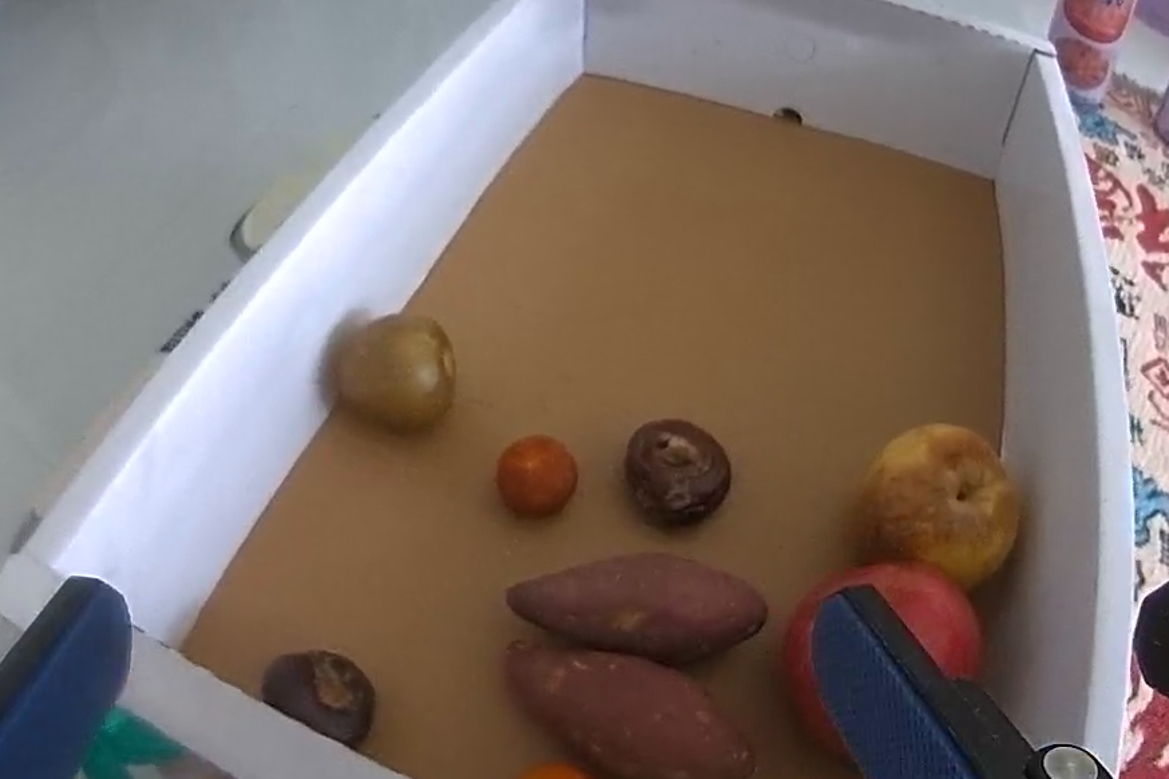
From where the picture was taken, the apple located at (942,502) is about 25 centimetres away.
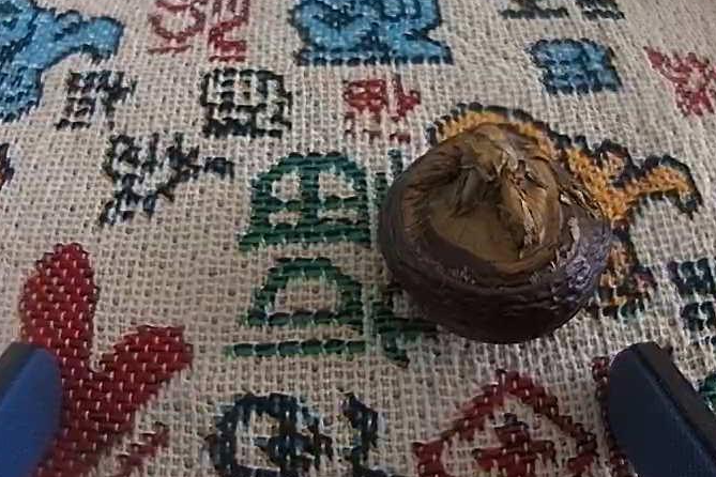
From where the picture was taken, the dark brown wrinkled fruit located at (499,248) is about 10 centimetres away.
